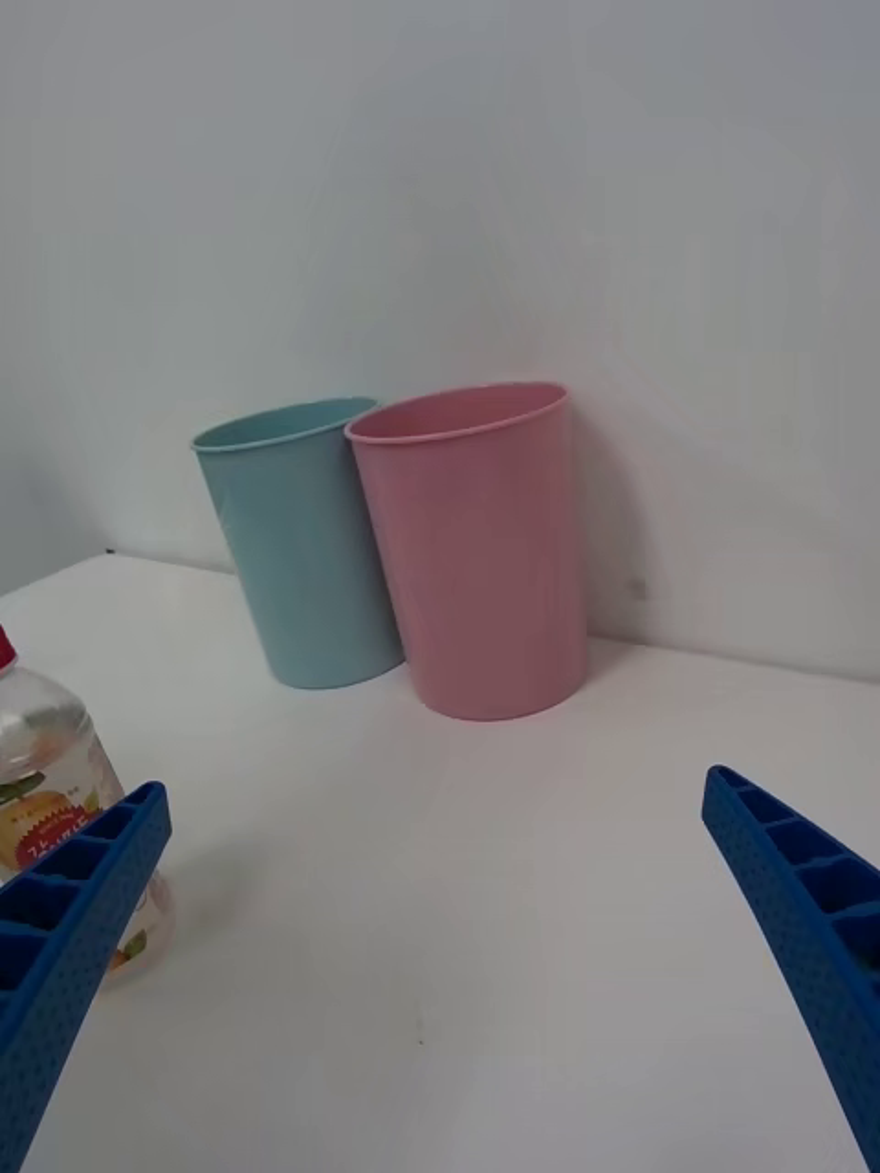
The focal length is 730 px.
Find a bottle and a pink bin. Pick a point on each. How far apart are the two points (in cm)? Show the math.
Bottle: pixel (44, 770), depth ≈ 33.8 cm
Pink bin: pixel (477, 552), depth ≈ 48.7 cm
Gap across the image ≈ 24.1 cm
Depth gap = 48.7 - 33.8 = 14.9 cm
Straight-line distance = √(gap across the image² + depth gap²) = √(24.1² + 14.9²) = 28.3 cm
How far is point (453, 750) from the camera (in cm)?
52.3
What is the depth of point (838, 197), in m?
0.403
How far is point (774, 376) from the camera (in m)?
0.463
